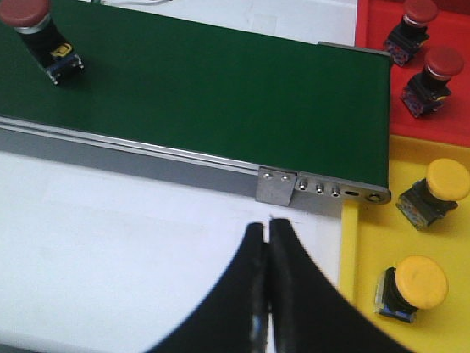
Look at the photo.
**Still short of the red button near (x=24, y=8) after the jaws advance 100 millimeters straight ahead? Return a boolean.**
True

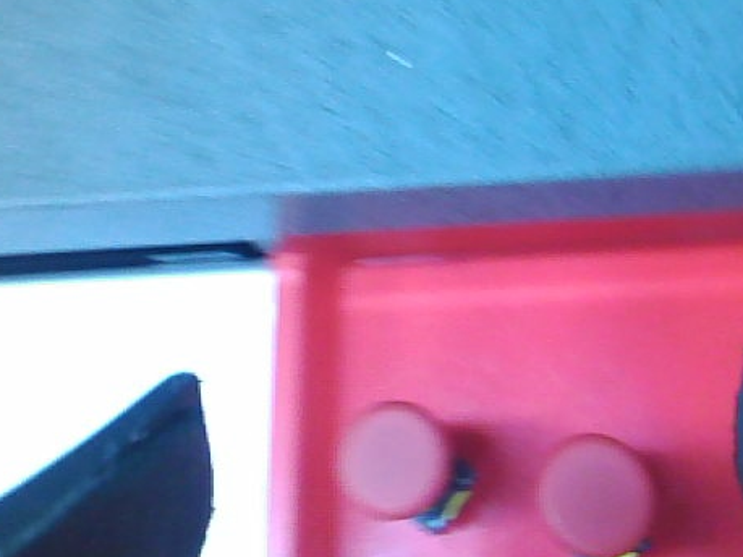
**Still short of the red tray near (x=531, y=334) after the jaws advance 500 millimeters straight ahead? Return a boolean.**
False

